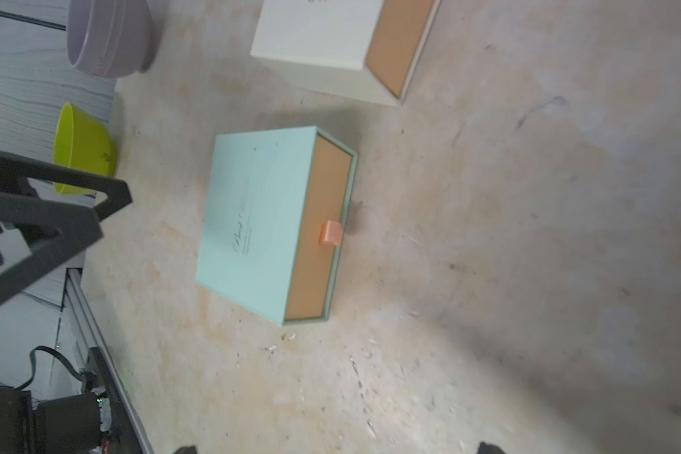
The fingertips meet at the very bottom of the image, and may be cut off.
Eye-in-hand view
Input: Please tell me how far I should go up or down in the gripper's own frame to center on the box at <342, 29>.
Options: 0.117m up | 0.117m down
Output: 0.117m up
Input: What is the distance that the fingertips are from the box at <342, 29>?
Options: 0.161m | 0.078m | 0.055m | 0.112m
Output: 0.161m
